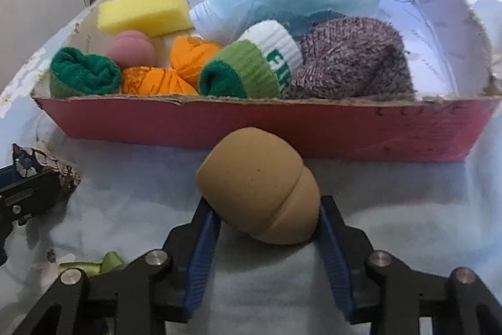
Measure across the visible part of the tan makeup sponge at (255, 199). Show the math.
Real span ≈ 3.7 cm
Endpoints: (237, 228), (291, 147)
Apparent span = sqrt((291 - 237)^2 + (228 - 147)^2) = 97 px
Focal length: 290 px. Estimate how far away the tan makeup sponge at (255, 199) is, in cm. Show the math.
Distance = focal length * real span / apparent span = 290 * 3.7 / 97 = 11.1 cm
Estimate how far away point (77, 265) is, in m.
0.121
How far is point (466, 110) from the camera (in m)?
0.103
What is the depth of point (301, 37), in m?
0.176
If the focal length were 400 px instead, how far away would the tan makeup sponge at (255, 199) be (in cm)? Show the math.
Distance = focal length * real span / apparent span = 400 * 3.7 / 97 = 15.3 cm
